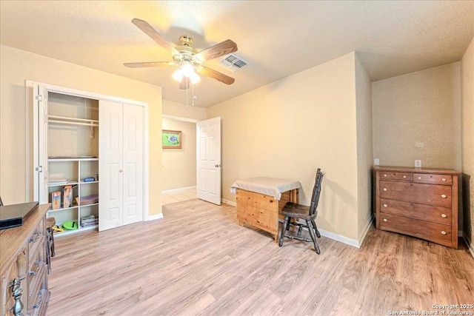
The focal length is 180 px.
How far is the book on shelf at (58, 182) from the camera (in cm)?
269.5
